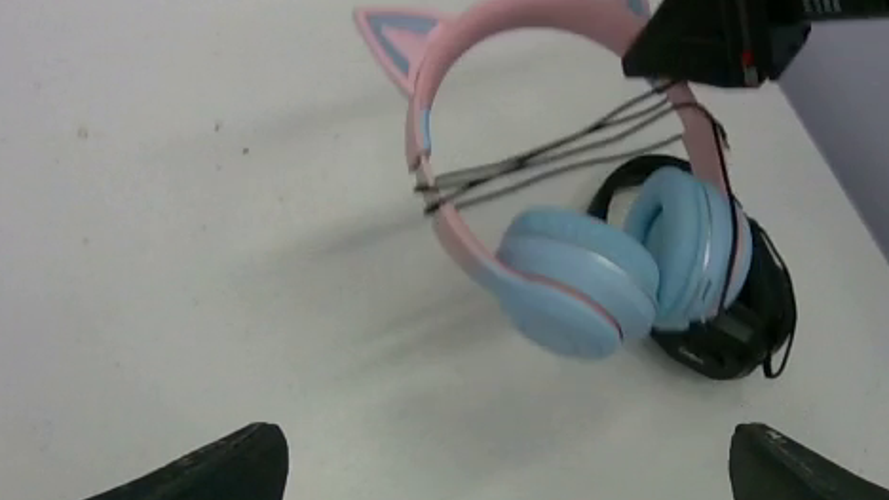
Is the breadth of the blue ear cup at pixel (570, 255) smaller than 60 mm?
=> no
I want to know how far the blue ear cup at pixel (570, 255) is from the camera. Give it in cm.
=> 35.4
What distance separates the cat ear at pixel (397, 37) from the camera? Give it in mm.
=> 381
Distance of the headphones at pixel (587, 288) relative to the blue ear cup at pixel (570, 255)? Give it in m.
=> 0.018
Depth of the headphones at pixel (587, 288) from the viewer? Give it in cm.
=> 35.2
